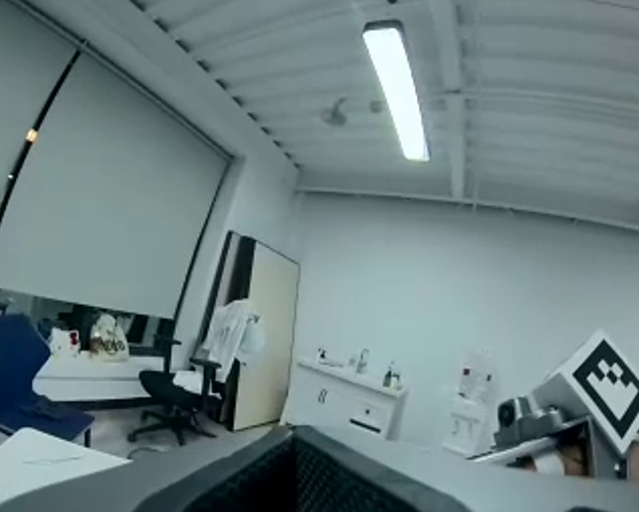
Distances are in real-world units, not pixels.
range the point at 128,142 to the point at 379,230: 2.7 metres.
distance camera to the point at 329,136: 3.0 metres.
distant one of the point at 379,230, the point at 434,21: The point at 379,230.
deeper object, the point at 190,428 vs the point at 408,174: The point at 408,174.
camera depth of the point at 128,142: 2.2 metres.
